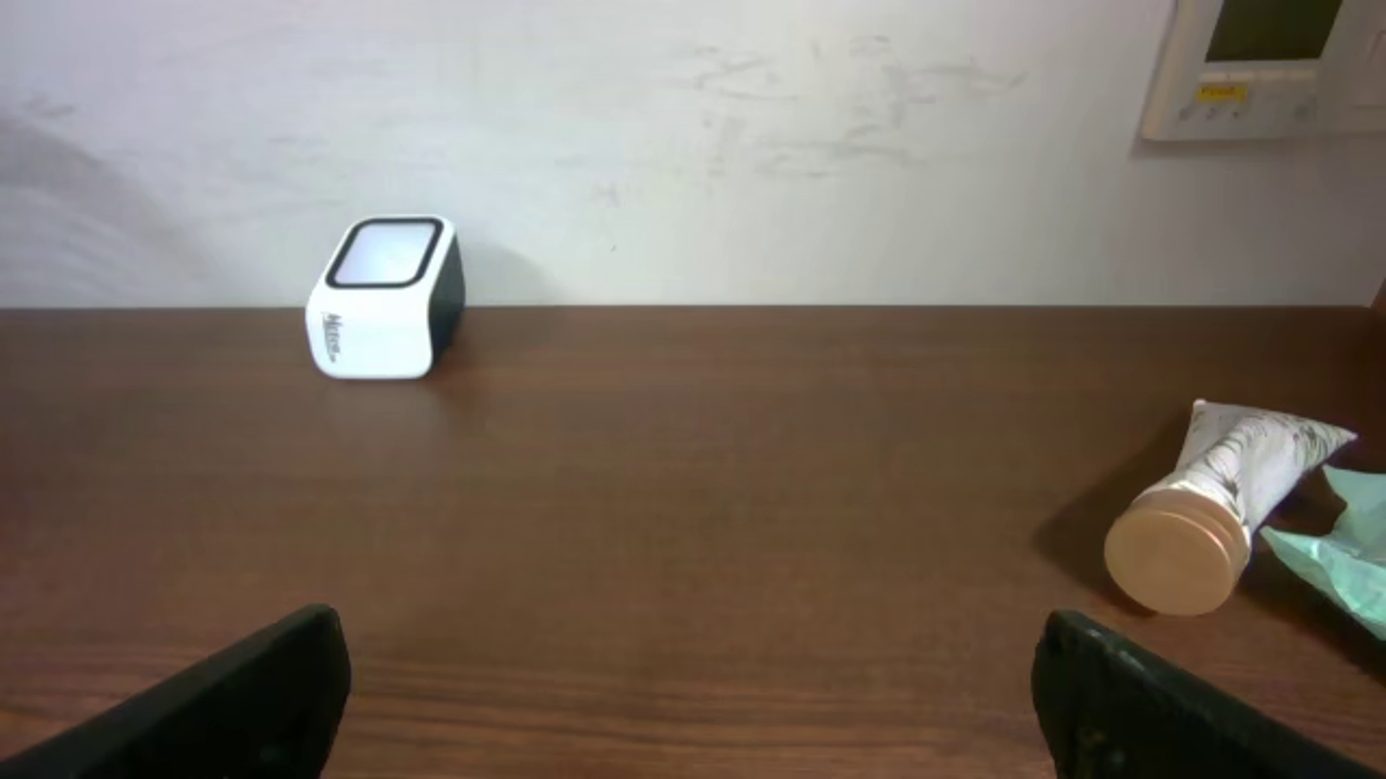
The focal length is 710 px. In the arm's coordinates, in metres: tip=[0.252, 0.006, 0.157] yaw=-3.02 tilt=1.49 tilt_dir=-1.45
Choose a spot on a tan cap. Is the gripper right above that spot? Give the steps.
Tan cap: pixel (1211, 511)
Spot straight below the gripper: below the image
Error right in the image ≈ 0.212 m
Error up in the image ≈ 0.162 m
Image right, in the arm's axes = (cos(yaw), sin(yaw)) = (cos(-3.02), sin(-3.02)) = (-0.993, -0.121)
Image up, in the arm's axes = (-sin(yaw), cos(yaw)) = (0.121, -0.993)
Move = error right × image right + error up × image up = 0.212 × (-0.993, -0.121) + 0.162 × (0.121, -0.993) = (-0.191, -0.187) m
New position = tip + move = (0.252, 0.006) + (-0.191, -0.187) = (0.061, -0.181) m
Distance to move = √((-0.191)² + (-0.187)²) = 0.267 m
Lined up (within 0.02 m)? 0.267 ≥ 0.02, so no
